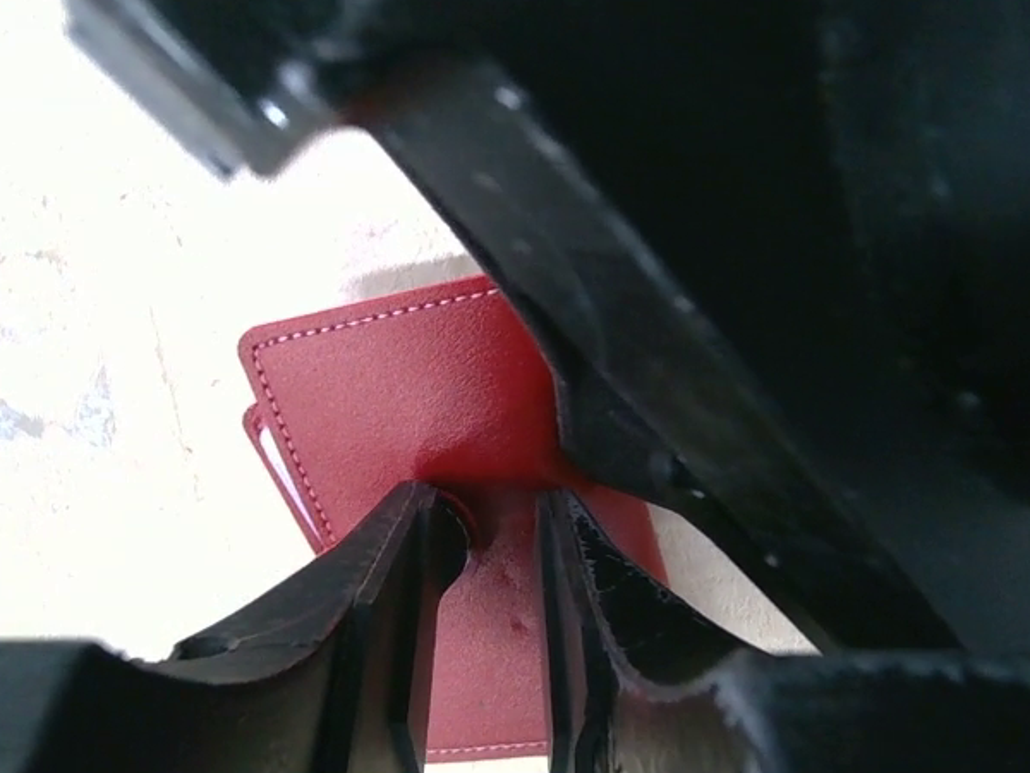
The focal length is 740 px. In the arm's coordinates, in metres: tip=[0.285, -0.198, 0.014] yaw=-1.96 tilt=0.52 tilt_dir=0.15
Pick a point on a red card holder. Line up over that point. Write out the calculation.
Red card holder: at (399, 380)
Spot straight below the gripper: (500, 493)
Offset right in the picture ≈ -0.021 m
Offset up in the picture ≈ 0.023 m
Picture right, in the arm's axes = (cos(yaw), sin(yaw)) = (cos(-1.96), sin(-1.96)) = (-0.379, -0.925)
Picture up, in the arm's axes = (-sin(yaw), cos(yaw)) = (0.925, -0.379)
Move = offset right · picture right + offset up · picture up = -0.021 · (-0.379, -0.925) + 0.023 · (0.925, -0.379) = (0.029, 0.011) m
Target = tip + move = (0.285, -0.198) + (0.029, 0.011) = (0.314, -0.187) m
Distance to move = √(0.029² + 0.011²) = 0.031 m
Lined up already (within 0.02 m)? 0.031 ≥ 0.02, so no
